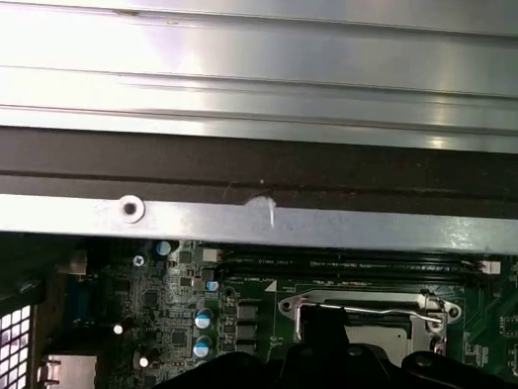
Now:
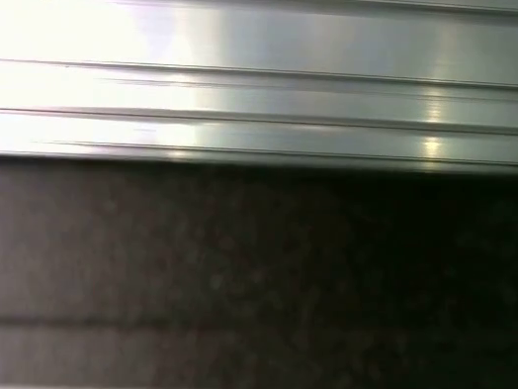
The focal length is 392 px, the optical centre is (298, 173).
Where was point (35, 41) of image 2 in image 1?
[162, 58]
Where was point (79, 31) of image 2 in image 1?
[198, 51]
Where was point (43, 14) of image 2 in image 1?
[171, 37]
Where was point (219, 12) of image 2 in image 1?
[312, 37]
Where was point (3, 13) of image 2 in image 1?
[139, 36]
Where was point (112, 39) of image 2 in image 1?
[224, 57]
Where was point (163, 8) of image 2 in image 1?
[267, 33]
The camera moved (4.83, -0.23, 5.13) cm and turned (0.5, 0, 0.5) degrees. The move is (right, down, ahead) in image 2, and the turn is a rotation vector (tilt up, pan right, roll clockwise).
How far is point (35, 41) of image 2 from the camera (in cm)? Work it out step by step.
Same point in image 1: (162, 58)
Lens distortion: small
With the camera's turn undone = (162, 58) rotated by (-0.5, 0, -0.5) degrees = (161, 63)
Shift in x = 161 - 35 = 126 px
Pixels from centre = 161 - 298 = -137 px
Depth = (focal length * move right - pixels from centre * move ahead) / shift = (392 * 4.83 - (-137) * 5.13) / 126 = (1893.36 - (-702.81)) / 126 = 2596.17 / 126 = 20.6 cm
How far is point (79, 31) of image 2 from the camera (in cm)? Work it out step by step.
Same point in image 1: (198, 51)
Lens distortion: small
With the camera's turn undone = (198, 51) rotated by (-0.5, 0, -0.5) degrees = (197, 56)
Shift in x = 197 - 79 = 118 px
Pixels from centre = 197 - 298 = -101 px
Depth = (focal length * move right - pixels from centre * move ahead) / shift = (392 * 4.83 - (-101) * 5.13) / 118 = (1893.36 - (-518.13)) / 118 = 2411.49 / 118 = 20.4 cm
